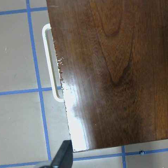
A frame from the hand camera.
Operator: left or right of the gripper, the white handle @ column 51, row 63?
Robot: Left.
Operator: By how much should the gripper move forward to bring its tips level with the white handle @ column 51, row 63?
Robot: 20.6 centimeters.
